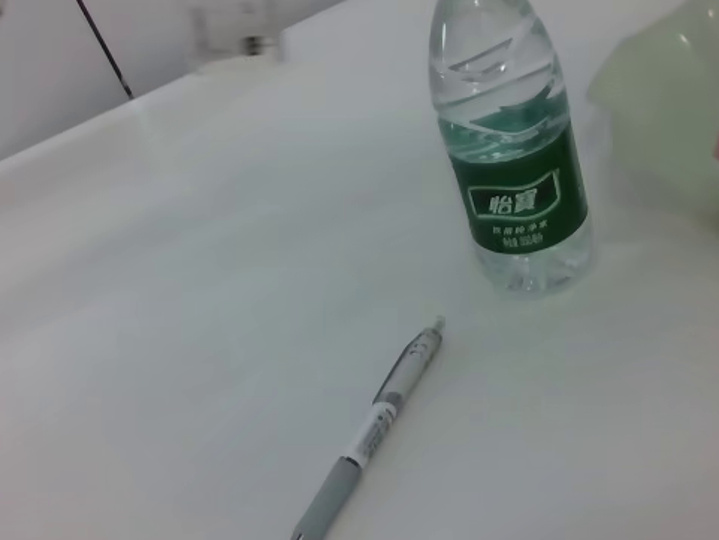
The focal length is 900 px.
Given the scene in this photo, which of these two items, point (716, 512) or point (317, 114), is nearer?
point (716, 512)

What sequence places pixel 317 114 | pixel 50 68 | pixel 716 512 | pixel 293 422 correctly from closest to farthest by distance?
pixel 716 512 → pixel 293 422 → pixel 317 114 → pixel 50 68

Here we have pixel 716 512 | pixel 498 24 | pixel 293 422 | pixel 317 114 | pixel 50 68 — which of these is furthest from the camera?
pixel 50 68

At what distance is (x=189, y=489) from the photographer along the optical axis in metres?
0.421

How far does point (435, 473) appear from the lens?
1.254 ft

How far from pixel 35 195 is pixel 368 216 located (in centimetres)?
31.7

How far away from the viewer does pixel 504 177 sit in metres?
0.407

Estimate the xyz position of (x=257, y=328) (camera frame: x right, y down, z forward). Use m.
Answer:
(-0.056, 0.032, 0.502)

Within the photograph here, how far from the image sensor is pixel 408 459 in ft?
1.286

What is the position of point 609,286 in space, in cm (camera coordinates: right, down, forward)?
(12.2, 0.8, 43.9)

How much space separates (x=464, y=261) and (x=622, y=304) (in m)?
0.096

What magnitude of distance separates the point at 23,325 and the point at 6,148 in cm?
29.4

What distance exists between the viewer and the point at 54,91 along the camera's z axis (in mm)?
824

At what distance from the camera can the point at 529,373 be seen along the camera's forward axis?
1.346ft

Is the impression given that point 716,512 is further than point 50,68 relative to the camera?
No

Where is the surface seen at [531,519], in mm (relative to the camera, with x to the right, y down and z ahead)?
(67, 97, 349)

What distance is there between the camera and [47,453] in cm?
47.4

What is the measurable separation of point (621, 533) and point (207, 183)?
0.417 metres

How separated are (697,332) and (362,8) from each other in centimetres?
53.5

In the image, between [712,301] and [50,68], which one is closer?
[712,301]

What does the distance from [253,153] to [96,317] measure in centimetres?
18.0

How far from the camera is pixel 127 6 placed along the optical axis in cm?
82.3

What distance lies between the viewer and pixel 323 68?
755 mm
